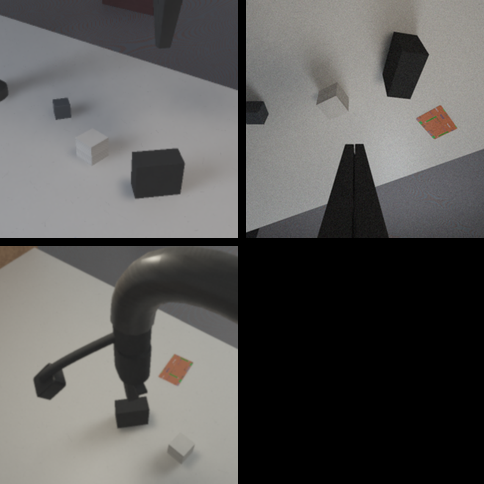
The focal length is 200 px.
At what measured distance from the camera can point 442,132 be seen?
43.0 centimetres

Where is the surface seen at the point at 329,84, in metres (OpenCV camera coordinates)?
(-0.059, -0.057, 0.332)

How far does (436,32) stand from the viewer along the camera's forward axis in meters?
0.281

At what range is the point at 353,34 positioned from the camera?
276mm

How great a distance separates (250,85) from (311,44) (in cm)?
13.1

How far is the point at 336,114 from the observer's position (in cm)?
32.8

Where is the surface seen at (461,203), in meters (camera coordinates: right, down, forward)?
(1.090, 0.966, 2.275)

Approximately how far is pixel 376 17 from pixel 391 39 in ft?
0.123

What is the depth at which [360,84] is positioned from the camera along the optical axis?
0.335 m

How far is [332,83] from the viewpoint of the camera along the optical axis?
0.330 m

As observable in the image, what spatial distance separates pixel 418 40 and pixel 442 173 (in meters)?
1.745

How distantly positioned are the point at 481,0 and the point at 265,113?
370 millimetres

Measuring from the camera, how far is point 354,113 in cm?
37.9

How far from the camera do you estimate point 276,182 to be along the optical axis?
54.3cm

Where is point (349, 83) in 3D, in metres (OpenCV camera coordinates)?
(-0.026, -0.060, 0.332)

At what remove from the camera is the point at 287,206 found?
0.655 metres

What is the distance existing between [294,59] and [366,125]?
0.185 meters

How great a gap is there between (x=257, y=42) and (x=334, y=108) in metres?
0.144
